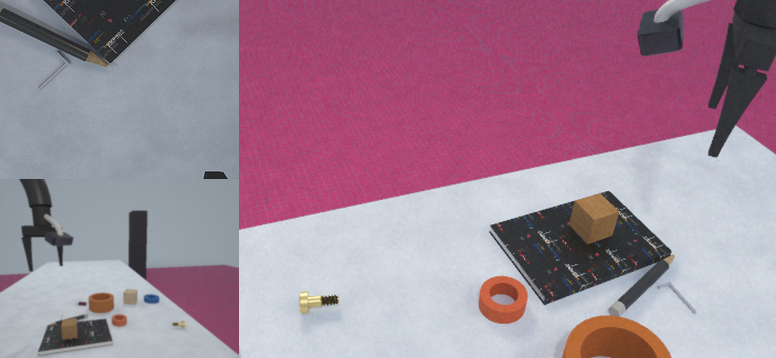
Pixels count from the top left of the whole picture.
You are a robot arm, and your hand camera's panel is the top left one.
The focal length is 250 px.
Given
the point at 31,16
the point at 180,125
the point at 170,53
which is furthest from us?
the point at 180,125

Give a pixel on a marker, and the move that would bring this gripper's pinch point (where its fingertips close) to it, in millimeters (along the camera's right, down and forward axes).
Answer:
(43,34), offset (-67, -94, 157)

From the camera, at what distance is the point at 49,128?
31.9cm

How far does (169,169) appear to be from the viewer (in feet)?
1.166

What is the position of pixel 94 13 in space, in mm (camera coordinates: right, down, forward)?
(-26, -79, 253)

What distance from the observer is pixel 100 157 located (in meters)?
0.341

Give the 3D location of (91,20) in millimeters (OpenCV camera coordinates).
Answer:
(-29, -71, 256)

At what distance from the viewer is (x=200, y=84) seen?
0.304 metres

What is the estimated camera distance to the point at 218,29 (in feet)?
0.912

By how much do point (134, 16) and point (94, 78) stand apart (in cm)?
8.7

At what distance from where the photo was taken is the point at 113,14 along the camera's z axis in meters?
0.254

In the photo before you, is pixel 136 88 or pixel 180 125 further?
pixel 180 125

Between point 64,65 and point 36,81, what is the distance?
0.042m

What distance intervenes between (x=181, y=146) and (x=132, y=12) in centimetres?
19.3

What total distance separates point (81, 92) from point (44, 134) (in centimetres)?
8.0

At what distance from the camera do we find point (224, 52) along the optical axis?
28.9 cm

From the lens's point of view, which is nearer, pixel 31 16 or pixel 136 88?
pixel 31 16

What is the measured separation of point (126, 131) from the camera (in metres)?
0.327

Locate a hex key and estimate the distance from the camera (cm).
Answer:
(57, 71), 28.4 cm
